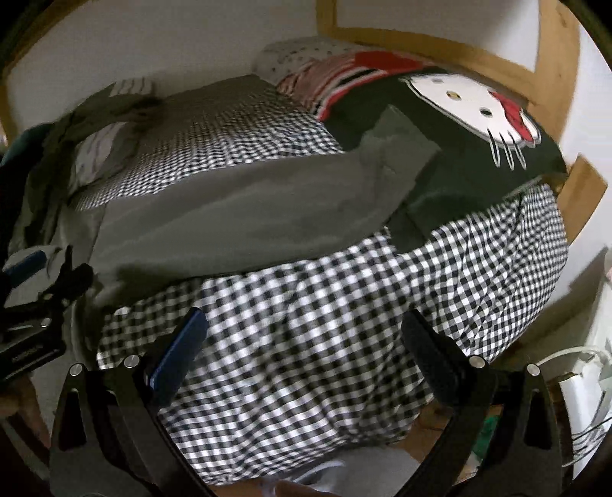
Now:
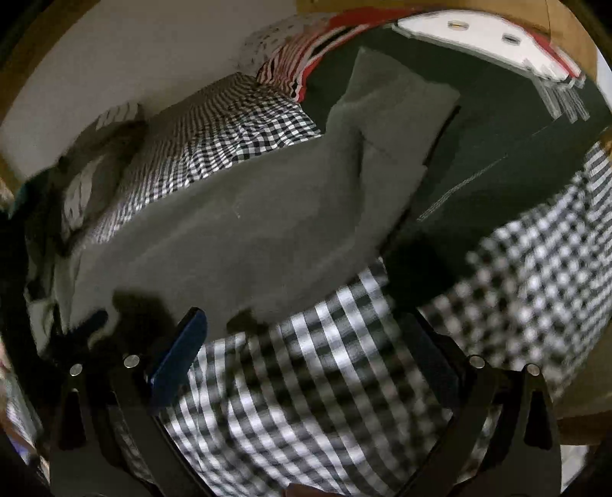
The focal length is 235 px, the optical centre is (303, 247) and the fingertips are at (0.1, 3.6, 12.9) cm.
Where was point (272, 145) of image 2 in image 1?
[304, 150]
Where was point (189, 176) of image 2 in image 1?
[232, 158]
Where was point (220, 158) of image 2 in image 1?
[259, 150]
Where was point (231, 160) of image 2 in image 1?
[272, 154]
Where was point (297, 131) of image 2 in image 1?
[323, 144]
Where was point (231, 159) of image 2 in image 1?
[272, 153]
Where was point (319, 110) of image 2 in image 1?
[342, 132]
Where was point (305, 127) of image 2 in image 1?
[329, 142]
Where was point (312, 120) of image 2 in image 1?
[334, 138]
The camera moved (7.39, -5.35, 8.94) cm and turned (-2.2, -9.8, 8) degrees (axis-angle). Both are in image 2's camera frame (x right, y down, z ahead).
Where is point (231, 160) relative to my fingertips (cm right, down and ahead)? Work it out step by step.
Same point in image 1: (272, 154)
Lens distortion: small
With the camera's turn undone = (272, 154) rotated by (2.2, 9.8, -8) degrees = (299, 147)
Parallax in x = 299 - 231 = 68 px
Pixels from centre = 299 - 303 = -4 px
Depth = (focal length * move right - pixels from centre * move ahead) / parallax = (235 * 7.39 - (-4) * 8.94) / 68 = (1736.65 - (-35.76)) / 68 = 1772.41 / 68 = 26.1 cm
Right of the camera: about -8.9 cm
Down from the camera: about -10.5 cm
Offset = (right, down, depth) - fingertips = (-8.9, -10.5, 26.1) - (0.1, 3.6, 12.9) = (-9.0, -14.1, 13.2) cm
Between the fingers? no
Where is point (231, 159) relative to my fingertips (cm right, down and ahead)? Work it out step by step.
Same point in image 1: (272, 153)
Lens distortion: small
With the camera's turn undone = (272, 153) rotated by (2.2, 9.8, -8) degrees = (299, 146)
Parallax in x = 299 - 231 = 68 px
Pixels from centre = 299 - 303 = -4 px
Depth = (focal length * move right - pixels from centre * move ahead) / parallax = (235 * 7.39 - (-4) * 8.94) / 68 = (1736.65 - (-35.76)) / 68 = 1772.41 / 68 = 26.1 cm
Right of the camera: about -8.9 cm
Down from the camera: about -10.7 cm
Offset = (right, down, depth) - fingertips = (-8.9, -10.7, 26.1) - (0.1, 3.6, 12.9) = (-9.0, -14.3, 13.2) cm
Between the fingers? no
